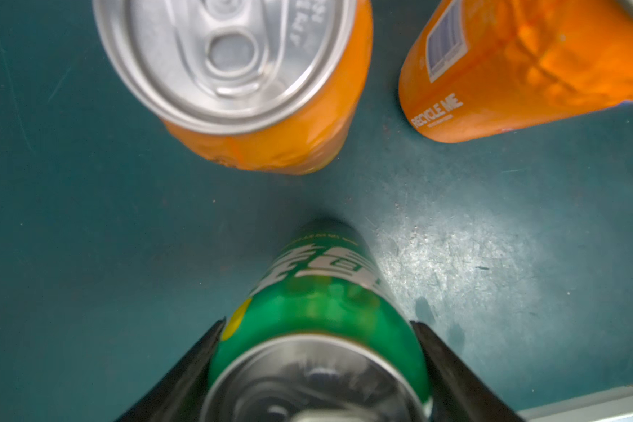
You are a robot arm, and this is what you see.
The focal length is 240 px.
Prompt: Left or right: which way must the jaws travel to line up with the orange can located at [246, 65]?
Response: left

